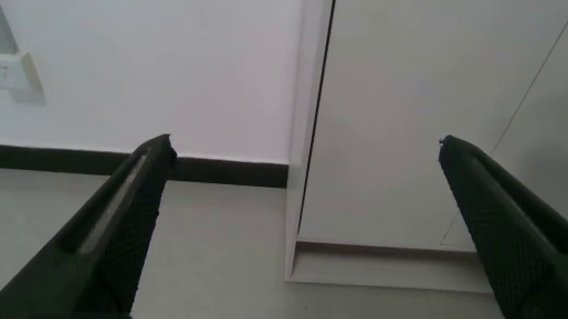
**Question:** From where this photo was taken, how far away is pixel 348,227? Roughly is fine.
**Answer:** 20 inches

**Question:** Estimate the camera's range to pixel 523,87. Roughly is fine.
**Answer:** 15 inches

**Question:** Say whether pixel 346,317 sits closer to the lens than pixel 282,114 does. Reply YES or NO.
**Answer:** YES

